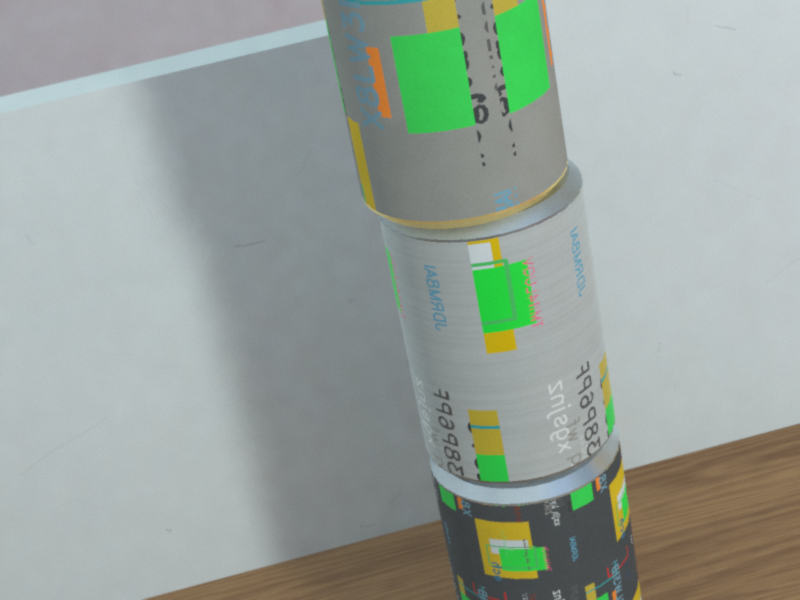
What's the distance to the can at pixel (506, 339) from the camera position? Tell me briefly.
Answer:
596 mm or so.
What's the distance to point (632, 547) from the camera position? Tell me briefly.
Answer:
672 mm or so.
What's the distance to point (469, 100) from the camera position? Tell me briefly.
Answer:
552 mm or so.
